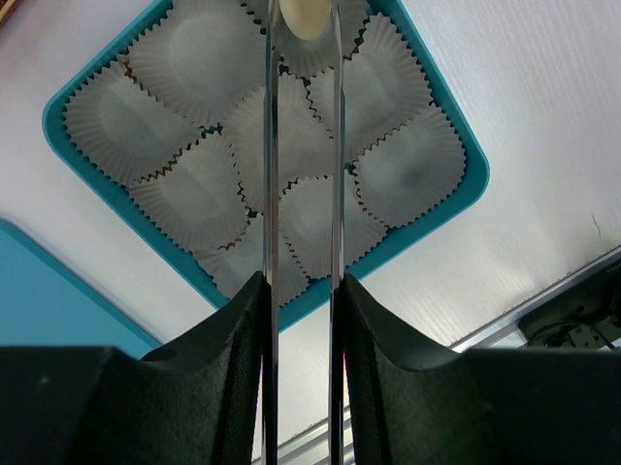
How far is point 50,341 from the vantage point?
30.2 cm

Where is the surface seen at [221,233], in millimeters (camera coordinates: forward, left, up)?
(251, 59, 0)

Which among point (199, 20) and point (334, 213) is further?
point (334, 213)

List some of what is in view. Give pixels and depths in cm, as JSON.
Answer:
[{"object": "teal box", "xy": [466, 194], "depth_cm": 23.1}, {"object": "lid", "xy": [49, 300], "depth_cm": 28.8}]

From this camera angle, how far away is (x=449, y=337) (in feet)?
1.092

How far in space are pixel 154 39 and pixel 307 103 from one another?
8.9cm

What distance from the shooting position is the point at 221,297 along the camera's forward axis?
25.2cm

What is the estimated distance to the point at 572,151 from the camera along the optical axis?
27.4 centimetres

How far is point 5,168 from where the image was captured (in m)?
0.248

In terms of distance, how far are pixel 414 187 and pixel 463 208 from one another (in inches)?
2.07

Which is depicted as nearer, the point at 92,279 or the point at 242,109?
the point at 242,109

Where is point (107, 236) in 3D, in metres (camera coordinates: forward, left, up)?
(0.272, 0.147, -0.002)

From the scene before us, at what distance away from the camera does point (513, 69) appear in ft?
0.815

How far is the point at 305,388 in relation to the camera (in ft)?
1.128

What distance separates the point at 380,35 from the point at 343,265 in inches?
5.58

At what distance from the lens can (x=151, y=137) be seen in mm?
243

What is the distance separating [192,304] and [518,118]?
27.6cm

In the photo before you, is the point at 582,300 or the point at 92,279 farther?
the point at 582,300
